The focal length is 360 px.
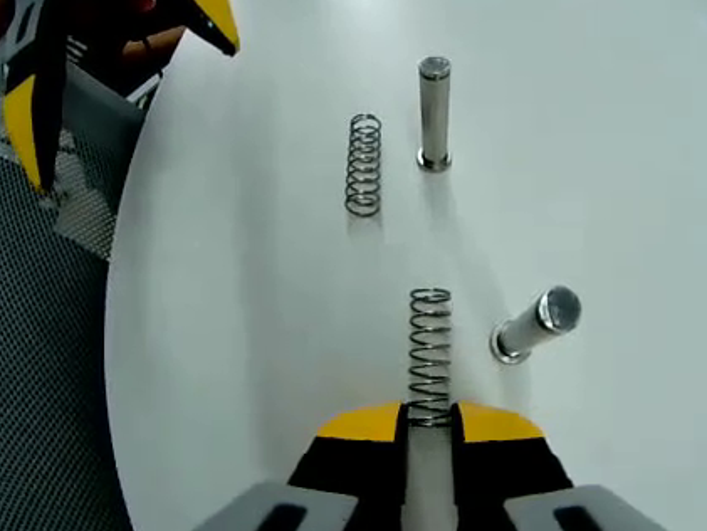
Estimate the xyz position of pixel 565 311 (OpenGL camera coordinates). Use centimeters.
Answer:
(4.8, -1.2, -7.0)

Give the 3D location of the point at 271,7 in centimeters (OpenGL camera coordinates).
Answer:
(-9.2, 23.4, -26.3)

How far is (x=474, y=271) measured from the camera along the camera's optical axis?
13.8 centimetres

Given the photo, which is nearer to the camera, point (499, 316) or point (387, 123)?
point (499, 316)

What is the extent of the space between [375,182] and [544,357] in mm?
106

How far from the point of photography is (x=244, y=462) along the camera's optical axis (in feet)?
0.424

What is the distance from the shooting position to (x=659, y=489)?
0.277 feet

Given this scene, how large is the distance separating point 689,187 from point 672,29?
0.723 ft

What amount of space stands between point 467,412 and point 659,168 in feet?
0.545

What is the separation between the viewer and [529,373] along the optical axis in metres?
0.119

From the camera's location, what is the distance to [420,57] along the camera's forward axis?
0.192 metres

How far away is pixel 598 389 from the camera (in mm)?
109

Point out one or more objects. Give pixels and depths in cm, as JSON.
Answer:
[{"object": "spring", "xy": [429, 345], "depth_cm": 13.1}]

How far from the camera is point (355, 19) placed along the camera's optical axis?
224 mm

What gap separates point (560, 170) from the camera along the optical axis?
14.6 cm

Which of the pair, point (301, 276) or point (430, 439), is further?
point (301, 276)

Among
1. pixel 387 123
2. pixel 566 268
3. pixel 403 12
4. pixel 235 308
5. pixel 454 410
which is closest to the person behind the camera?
pixel 454 410

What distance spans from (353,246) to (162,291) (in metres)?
0.105
